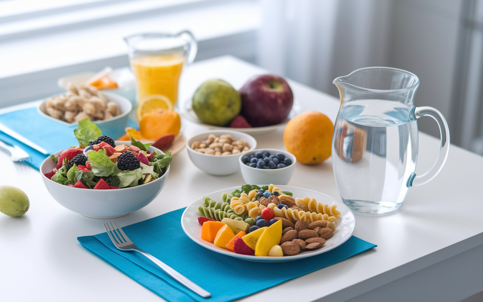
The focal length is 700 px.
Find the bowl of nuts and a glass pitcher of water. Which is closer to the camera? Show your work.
Bowl of nuts: at (89, 108), depth: about 133.2 cm
Glass pitcher of water: at (379, 139), depth: about 100.5 cm
Compare the depths: 100.5 < 133.2
Closer: glass pitcher of water
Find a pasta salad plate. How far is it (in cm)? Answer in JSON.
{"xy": [298, 194], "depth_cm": 108.1}
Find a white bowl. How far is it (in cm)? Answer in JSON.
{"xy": [103, 197], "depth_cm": 100.0}
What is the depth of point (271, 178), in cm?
112.9
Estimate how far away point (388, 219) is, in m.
1.062
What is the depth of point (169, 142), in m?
1.259
